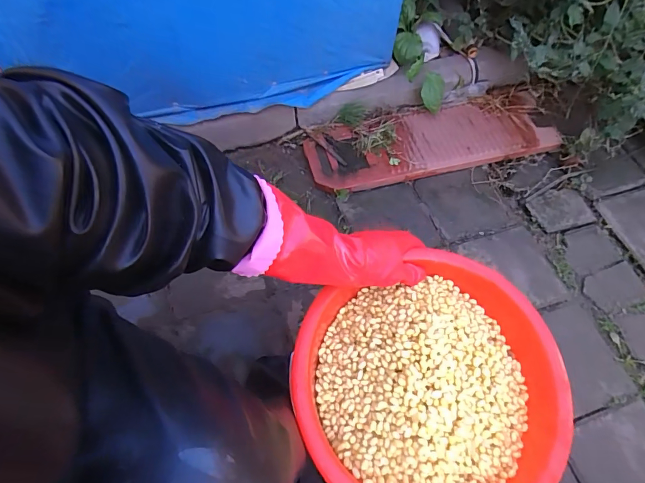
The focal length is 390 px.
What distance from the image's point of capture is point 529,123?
1012 mm

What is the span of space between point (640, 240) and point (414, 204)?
0.526m

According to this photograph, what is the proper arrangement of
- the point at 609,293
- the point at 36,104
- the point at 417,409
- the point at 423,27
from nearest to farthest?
the point at 36,104, the point at 417,409, the point at 609,293, the point at 423,27

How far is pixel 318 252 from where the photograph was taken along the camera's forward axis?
435mm

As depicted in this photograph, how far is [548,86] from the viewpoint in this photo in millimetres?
1075

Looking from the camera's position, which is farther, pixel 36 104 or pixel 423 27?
pixel 423 27

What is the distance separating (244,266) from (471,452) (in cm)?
33.2

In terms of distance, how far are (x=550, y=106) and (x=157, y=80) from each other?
100.8cm

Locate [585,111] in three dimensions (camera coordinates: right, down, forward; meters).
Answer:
(0.705, -0.349, 1.019)

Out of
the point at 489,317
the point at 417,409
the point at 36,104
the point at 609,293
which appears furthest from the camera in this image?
the point at 609,293

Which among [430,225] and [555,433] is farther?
[430,225]

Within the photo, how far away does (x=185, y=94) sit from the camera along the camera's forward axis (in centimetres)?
87.4

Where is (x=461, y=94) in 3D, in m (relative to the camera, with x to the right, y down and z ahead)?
(0.375, -0.396, 1.033)

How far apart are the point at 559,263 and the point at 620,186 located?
0.299 meters

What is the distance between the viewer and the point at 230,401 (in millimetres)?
320

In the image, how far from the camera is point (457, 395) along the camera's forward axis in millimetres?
452

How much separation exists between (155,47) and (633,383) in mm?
1139

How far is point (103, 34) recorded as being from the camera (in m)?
0.720

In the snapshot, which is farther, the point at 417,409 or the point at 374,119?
the point at 374,119

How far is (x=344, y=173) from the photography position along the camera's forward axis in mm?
938

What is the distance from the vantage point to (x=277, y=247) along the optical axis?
0.398 meters

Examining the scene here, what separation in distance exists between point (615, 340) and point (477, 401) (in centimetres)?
50.5

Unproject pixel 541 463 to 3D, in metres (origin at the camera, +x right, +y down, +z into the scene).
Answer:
(0.248, 0.250, 0.430)
